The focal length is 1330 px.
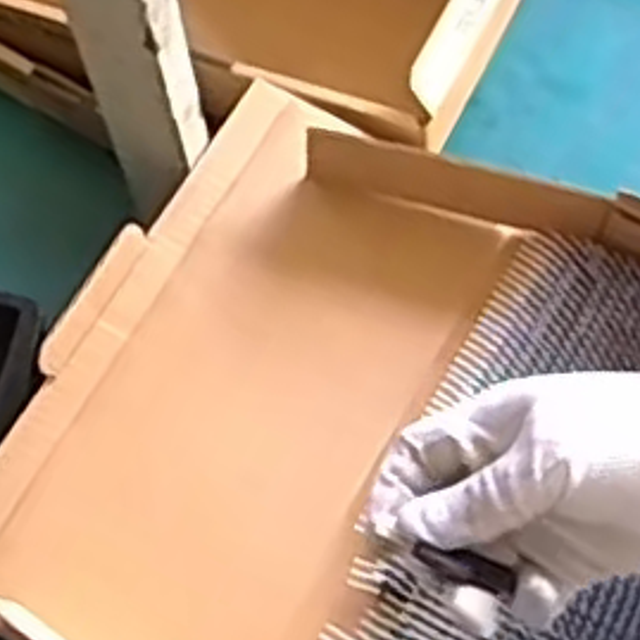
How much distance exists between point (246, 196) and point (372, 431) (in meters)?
0.148

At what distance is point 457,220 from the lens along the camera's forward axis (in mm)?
722

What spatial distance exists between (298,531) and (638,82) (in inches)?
16.22

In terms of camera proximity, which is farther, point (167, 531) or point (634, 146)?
point (634, 146)

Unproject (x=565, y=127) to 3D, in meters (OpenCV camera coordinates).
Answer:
(0.163, -0.128, 0.880)

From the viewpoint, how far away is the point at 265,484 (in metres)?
0.677

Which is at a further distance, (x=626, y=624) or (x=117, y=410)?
(x=117, y=410)

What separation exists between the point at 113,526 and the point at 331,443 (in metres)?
0.118

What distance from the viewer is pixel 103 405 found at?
67.6 centimetres

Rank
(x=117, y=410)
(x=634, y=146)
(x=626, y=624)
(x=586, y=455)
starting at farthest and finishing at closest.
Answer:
(x=634, y=146) > (x=117, y=410) > (x=626, y=624) > (x=586, y=455)

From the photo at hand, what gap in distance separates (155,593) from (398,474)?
0.194 m

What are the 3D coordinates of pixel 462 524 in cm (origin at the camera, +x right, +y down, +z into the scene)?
(5.2, 7.5, 48.4)

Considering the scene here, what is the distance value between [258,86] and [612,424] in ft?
1.155

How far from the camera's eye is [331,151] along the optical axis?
70.4 cm

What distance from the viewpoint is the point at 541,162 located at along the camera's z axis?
0.864 m

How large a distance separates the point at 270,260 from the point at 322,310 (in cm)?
4.8

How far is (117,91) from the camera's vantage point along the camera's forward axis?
0.682 metres

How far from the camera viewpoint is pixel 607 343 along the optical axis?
2.160 ft

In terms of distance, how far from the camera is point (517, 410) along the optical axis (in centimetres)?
49.8

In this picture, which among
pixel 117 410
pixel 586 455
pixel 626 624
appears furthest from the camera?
pixel 117 410

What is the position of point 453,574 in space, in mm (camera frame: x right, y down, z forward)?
(49, 93, 484)

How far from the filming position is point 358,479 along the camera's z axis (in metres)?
0.683

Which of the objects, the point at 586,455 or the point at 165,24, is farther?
the point at 165,24
